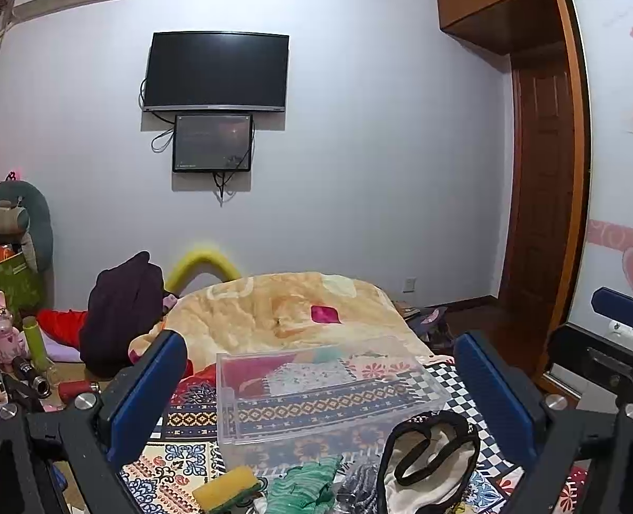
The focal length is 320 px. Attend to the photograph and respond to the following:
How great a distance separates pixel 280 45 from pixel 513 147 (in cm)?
183.8

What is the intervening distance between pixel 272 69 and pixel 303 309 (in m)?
1.238

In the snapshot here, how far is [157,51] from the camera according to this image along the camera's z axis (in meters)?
1.239

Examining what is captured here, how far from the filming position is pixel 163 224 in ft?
5.062

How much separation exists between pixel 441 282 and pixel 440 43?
5.609ft

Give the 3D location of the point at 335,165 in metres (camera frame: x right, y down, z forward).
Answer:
(0.108, -0.511, 1.746)

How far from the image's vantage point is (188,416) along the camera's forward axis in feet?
1.237

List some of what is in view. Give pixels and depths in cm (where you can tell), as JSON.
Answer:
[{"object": "pink rabbit toy", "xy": [3, 327]}, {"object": "orange blanket", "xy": [290, 312], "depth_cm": 92.3}, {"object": "TV", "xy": [216, 73], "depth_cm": 136.8}, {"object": "green knit glove", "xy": [298, 498], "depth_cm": 21.5}, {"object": "dark garment", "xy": [124, 312], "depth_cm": 81.0}, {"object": "empty clear plastic box", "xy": [321, 393]}]

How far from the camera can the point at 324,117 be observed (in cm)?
166.0

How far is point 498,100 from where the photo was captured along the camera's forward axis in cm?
199.5

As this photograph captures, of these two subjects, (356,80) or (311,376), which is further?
(356,80)

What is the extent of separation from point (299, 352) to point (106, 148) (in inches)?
61.46

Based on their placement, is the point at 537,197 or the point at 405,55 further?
the point at 537,197

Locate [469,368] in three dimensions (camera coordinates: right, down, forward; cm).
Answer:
(5.3, 4.0, 9.9)

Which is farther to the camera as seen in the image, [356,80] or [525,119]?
[525,119]

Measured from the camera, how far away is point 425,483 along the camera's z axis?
0.240 m

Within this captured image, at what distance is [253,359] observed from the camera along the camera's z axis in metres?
0.415

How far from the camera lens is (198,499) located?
21.6 cm
